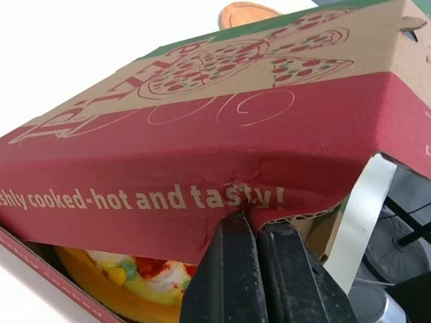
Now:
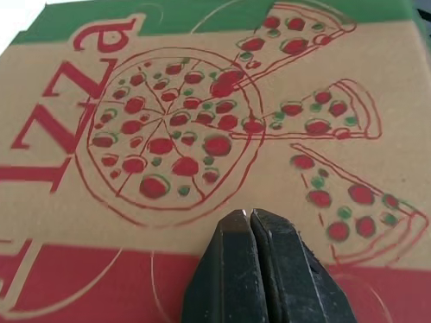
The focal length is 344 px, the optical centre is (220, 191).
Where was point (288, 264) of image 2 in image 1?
on the gripper
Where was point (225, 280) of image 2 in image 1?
on the gripper
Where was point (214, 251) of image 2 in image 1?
on the gripper
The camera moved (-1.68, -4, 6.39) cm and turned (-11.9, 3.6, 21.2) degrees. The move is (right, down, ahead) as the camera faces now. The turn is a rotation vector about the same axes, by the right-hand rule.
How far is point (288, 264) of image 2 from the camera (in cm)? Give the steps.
Match in image 1: it moves with the camera, so can't triangulate
Depth by eye: about 6.8 cm
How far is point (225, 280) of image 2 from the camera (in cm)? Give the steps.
Match in image 1: it moves with the camera, so can't triangulate
Depth by eye: about 6.5 cm
